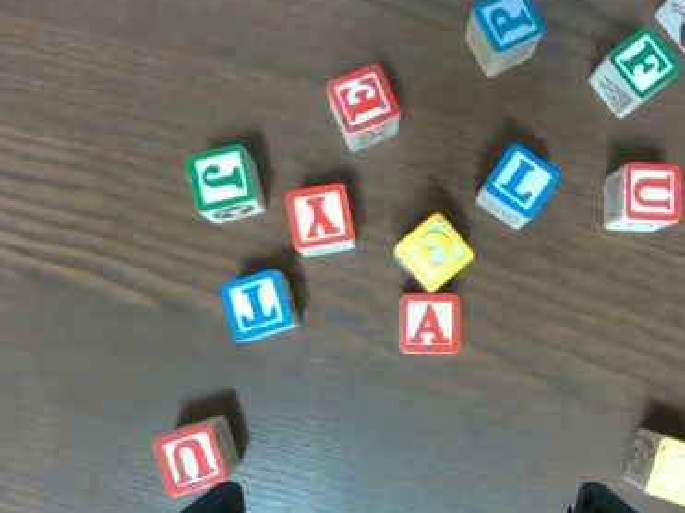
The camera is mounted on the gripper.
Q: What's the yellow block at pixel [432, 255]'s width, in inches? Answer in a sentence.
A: Edge to edge, the yellow block at pixel [432, 255] spans 1.2 in.
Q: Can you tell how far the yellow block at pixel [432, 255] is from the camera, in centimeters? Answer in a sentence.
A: The distance between the lens and the yellow block at pixel [432, 255] is 30.6 cm.
